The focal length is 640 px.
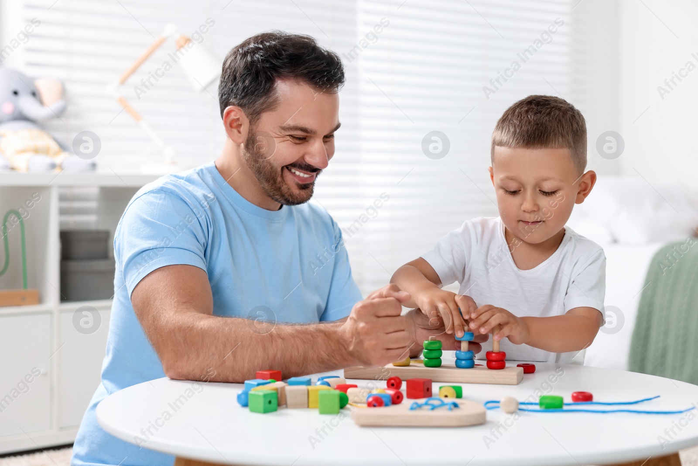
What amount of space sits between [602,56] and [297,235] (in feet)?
9.59

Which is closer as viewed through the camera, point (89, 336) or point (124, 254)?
point (124, 254)

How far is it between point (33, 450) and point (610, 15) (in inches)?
138

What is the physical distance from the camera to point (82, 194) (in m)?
2.40

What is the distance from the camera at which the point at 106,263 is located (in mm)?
2143

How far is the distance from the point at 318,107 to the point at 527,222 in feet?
1.49

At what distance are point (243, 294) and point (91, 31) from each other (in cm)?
168

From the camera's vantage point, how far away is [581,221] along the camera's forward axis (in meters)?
3.02

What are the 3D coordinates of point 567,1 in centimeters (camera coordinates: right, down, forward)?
(121, -128, 354)

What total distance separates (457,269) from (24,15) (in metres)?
1.89

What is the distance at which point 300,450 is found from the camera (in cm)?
62

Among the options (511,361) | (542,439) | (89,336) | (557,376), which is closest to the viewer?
(542,439)

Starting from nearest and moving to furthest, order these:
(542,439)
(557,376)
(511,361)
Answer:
1. (542,439)
2. (557,376)
3. (511,361)

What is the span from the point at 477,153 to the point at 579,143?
2063 mm

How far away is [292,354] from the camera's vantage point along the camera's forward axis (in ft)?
3.01

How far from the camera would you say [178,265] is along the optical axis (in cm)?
101

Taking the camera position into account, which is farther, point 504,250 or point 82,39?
point 82,39

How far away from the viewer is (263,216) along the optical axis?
129cm

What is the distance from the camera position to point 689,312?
2.24 m

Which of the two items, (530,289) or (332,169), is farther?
(332,169)

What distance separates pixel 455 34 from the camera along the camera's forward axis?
3221mm

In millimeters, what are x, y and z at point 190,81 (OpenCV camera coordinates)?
(-618, -594, 2508)

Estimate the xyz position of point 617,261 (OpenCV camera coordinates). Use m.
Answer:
(1.09, 0.12, 2.61)
